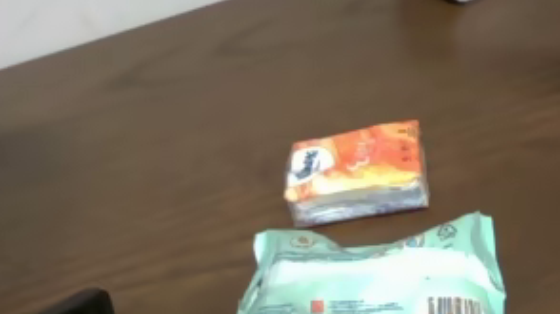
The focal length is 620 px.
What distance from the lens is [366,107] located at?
408 mm

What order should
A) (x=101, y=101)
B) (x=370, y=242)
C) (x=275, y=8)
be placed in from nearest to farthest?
(x=370, y=242) < (x=101, y=101) < (x=275, y=8)

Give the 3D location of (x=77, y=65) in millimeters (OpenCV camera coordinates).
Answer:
(-168, -79, 567)

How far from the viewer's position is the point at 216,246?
1.143 feet

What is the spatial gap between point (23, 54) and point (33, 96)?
0.257ft

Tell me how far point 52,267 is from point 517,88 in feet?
0.95

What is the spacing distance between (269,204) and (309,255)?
8.2 cm

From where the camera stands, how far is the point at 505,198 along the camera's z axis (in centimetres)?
31.2

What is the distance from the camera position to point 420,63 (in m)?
0.43

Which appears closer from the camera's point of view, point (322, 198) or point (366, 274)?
point (366, 274)

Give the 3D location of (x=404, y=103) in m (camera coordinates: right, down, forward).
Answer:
(0.082, -0.035, 0.398)

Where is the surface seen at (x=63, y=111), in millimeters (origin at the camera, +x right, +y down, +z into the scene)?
(-159, -36, 508)

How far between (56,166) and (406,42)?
0.845 ft

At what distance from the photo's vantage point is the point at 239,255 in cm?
33.8

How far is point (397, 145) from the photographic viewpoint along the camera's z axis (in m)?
0.32

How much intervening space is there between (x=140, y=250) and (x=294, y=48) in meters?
0.20

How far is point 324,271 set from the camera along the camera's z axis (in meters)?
0.27

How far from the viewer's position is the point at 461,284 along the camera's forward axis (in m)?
0.25

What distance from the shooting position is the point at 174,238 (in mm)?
363

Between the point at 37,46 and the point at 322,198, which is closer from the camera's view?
the point at 322,198

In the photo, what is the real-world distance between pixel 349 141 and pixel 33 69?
35.3 cm

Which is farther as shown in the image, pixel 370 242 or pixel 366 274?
pixel 370 242

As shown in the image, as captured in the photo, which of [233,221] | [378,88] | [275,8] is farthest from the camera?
[275,8]
